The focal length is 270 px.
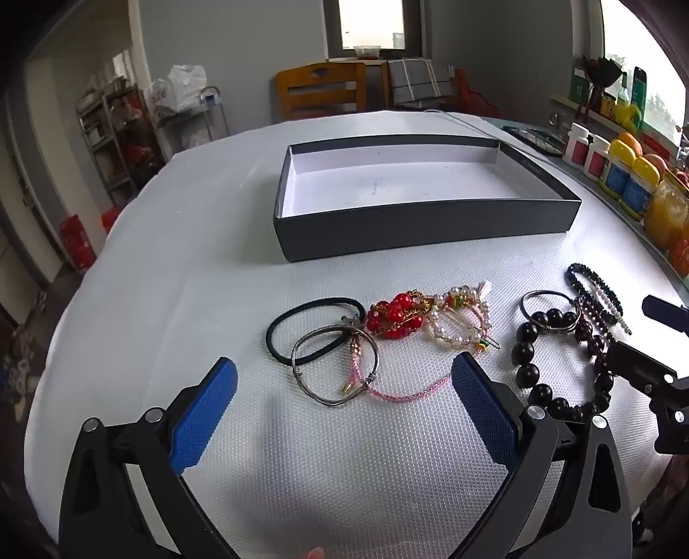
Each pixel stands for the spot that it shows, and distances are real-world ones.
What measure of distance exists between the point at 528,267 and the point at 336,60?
136.3 centimetres

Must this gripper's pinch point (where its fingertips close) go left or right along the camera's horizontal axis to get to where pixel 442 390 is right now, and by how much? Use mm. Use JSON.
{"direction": "right", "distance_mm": 53}

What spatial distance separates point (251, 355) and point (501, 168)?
0.381m

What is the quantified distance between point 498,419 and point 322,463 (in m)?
0.085

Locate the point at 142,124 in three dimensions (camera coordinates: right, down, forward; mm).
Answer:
(-1765, -1405, 1483)

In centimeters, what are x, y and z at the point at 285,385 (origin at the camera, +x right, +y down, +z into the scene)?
(-3.2, 5.6, 13.6)

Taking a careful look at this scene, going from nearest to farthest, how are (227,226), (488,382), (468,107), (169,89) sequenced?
(488,382) < (227,226) < (169,89) < (468,107)

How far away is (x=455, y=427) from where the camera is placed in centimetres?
11.2

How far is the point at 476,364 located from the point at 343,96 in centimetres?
127.4

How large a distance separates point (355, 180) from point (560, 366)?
26.5 centimetres

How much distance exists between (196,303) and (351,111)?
1216 mm

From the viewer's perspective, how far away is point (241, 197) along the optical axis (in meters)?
0.287

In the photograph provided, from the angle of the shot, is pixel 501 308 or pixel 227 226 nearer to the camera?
pixel 501 308

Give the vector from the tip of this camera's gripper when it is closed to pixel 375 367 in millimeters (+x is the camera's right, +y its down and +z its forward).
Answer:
(17, 8, 3)

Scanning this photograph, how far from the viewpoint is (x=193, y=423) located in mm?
67

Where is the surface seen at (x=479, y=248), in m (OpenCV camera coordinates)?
(0.112, -0.030, 0.199)

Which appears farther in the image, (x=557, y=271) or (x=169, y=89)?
(x=169, y=89)

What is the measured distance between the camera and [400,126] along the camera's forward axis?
0.451 meters

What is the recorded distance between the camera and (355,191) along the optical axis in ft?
0.867

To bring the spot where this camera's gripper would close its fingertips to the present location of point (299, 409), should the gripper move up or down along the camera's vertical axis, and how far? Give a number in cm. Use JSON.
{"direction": "down", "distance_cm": 3.1}

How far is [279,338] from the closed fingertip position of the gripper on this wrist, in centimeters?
4.8

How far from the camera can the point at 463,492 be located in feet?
0.286

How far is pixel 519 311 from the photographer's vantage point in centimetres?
15.4

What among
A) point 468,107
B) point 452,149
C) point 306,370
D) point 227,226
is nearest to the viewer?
point 306,370

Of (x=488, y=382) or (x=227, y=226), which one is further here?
(x=227, y=226)

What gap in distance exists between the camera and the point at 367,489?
9.6 cm

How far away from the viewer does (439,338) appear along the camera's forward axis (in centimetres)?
14.7
